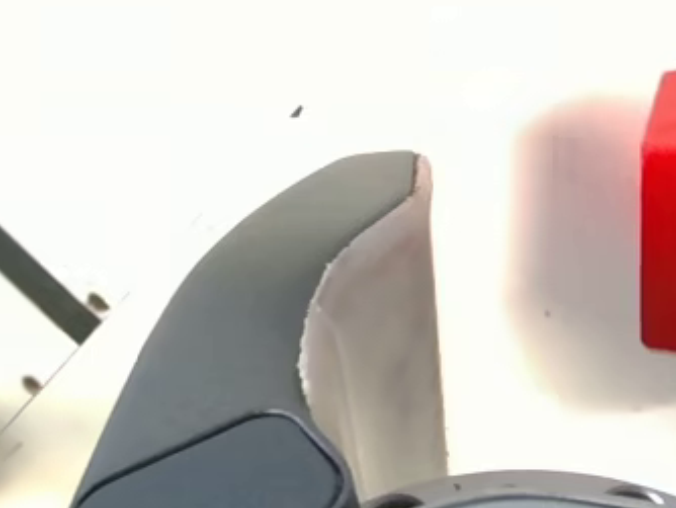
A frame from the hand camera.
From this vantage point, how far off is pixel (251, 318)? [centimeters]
8.7cm
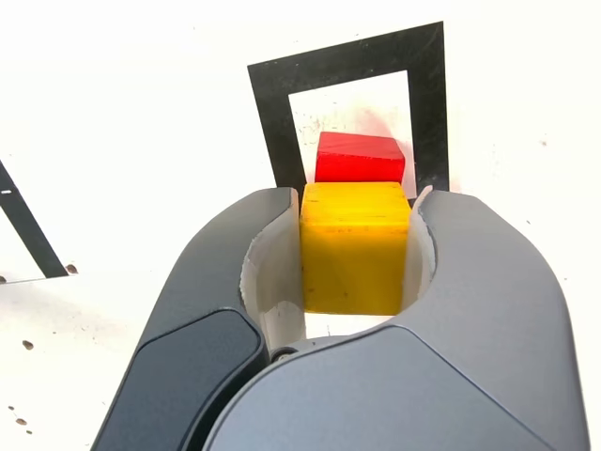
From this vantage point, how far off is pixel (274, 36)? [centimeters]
18.1cm
